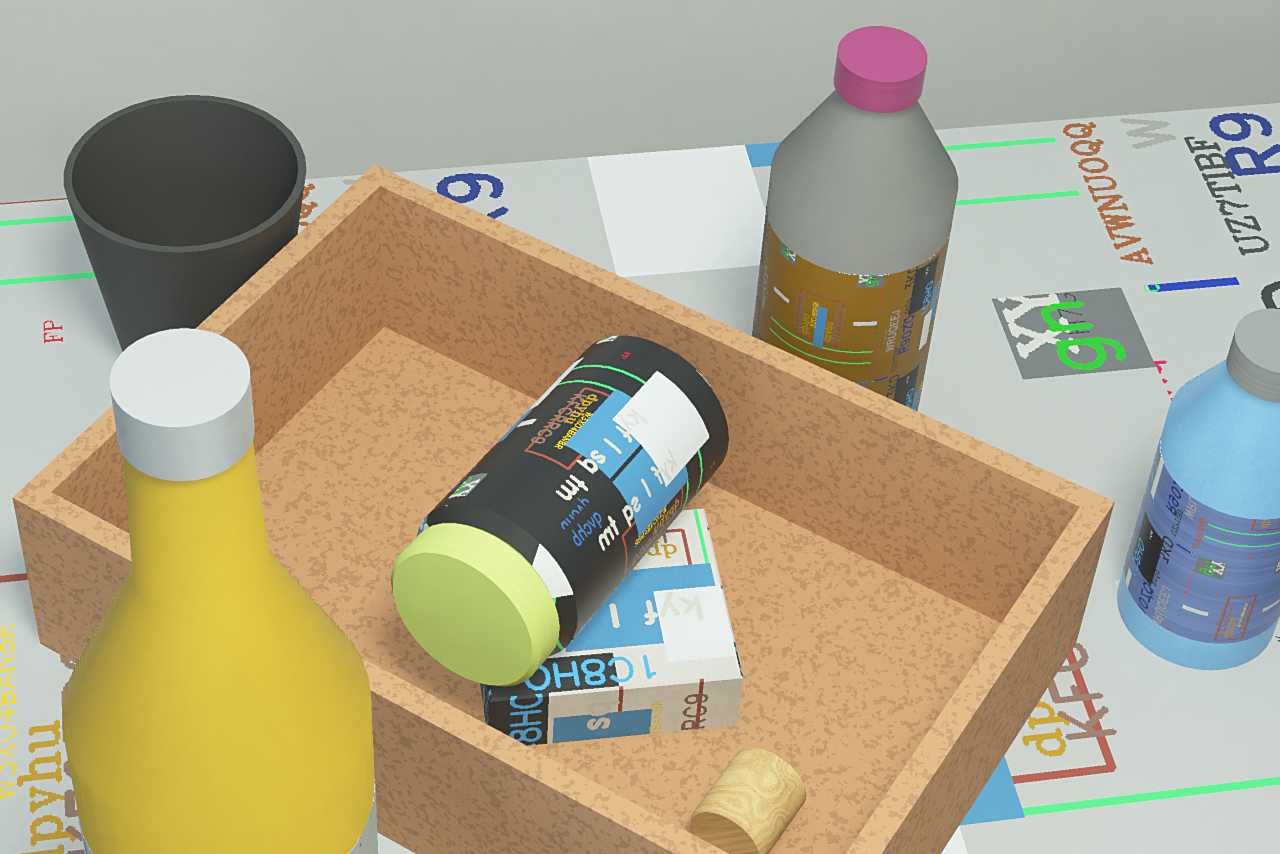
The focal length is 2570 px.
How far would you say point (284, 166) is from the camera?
3.112 ft

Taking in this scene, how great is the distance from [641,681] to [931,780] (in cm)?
11.7

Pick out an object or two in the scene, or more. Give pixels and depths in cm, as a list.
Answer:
- cylinder (749, 803): 81.5 cm

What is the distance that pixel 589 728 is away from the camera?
2.811ft

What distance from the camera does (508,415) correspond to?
965 millimetres

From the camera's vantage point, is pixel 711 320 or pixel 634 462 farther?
pixel 711 320

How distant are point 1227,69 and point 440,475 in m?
0.527

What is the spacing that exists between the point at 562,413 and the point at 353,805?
235mm

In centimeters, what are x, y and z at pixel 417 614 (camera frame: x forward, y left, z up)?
(83.0, 7.2, -6.1)

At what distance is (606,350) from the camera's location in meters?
0.877

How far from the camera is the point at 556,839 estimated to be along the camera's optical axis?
77.8 cm

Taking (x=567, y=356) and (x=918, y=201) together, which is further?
(x=567, y=356)

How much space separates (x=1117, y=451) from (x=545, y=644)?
27.1 centimetres

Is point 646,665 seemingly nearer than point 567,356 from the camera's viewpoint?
Yes

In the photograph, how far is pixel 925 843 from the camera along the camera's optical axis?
80.7cm

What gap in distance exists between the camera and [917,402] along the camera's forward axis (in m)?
0.953

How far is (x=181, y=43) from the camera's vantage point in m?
1.147

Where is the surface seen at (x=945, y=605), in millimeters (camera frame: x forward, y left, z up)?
(911, -108, -63)
